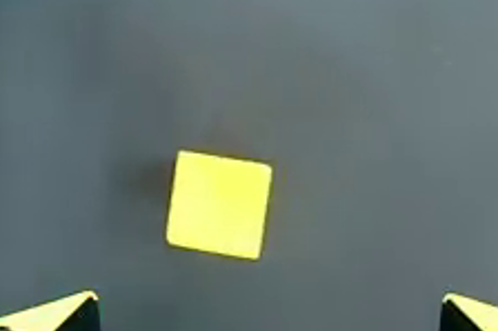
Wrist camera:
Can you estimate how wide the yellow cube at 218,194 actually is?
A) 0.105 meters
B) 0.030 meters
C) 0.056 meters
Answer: B)
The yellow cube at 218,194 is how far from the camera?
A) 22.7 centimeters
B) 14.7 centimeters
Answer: B)
